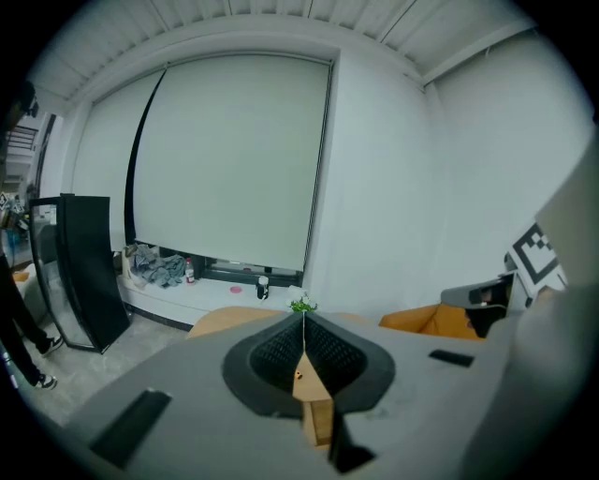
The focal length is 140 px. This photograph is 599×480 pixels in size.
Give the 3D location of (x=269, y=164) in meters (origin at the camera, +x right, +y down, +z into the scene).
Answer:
(-0.224, -0.531, 0.903)

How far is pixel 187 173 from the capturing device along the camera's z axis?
2.857 feet

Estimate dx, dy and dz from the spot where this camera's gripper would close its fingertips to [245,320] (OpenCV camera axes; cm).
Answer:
(-30.1, 36.7, 54.8)

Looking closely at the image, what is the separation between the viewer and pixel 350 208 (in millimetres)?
869

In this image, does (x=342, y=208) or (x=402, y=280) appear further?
(x=402, y=280)

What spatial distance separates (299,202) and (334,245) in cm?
38.1

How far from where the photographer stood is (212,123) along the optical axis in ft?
2.67

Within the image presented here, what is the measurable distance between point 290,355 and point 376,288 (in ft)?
3.67

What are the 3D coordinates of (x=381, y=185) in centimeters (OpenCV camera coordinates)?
(55.7, -38.5, 86.9)

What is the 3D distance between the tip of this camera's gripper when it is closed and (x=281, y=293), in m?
1.08

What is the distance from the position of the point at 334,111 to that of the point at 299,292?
141.0 centimetres

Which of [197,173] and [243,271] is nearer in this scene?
[197,173]

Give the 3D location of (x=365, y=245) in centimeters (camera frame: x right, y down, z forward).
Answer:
(44.2, 3.2, 92.0)

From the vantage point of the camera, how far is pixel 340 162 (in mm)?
816

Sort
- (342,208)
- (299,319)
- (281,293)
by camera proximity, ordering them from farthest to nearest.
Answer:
(281,293) → (342,208) → (299,319)

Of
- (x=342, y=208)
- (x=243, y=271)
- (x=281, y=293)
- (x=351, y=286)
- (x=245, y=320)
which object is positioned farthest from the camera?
(x=243, y=271)

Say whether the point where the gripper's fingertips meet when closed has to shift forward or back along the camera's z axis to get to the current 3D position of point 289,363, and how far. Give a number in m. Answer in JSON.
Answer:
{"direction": "back", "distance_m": 0.029}

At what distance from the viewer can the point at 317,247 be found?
88.9 centimetres

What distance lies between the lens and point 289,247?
1005mm

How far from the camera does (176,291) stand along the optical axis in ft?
2.70

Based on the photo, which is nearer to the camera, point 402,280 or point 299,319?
point 299,319

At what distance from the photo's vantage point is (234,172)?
89.6cm

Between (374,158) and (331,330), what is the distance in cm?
109.7

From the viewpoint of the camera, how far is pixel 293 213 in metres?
0.97

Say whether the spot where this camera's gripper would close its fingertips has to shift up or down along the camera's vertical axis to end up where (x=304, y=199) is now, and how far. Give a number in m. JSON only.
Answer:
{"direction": "up", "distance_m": 0.340}

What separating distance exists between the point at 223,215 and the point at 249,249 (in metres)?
0.32

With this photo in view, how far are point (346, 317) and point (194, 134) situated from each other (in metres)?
1.77
